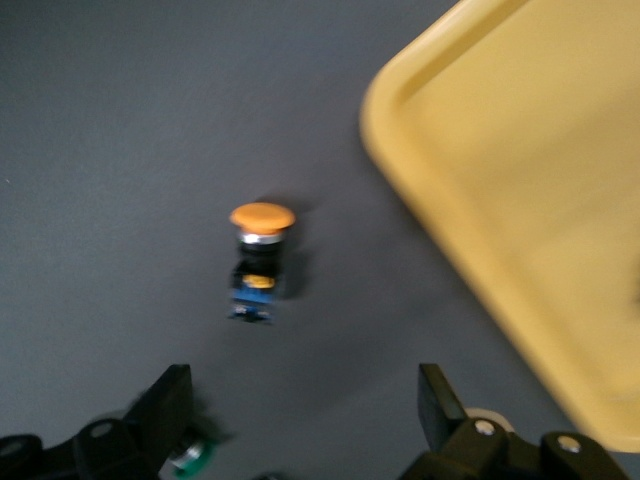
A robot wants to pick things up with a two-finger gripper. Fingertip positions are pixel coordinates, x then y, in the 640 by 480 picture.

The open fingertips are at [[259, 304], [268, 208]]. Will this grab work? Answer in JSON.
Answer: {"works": false, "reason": "too_narrow"}

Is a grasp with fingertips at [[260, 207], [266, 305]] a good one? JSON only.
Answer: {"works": false, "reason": "too_narrow"}

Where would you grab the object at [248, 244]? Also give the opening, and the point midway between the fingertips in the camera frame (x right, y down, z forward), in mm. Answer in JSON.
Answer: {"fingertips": [[227, 254], [298, 269]], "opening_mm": 52, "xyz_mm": [-43, 15, 280]}

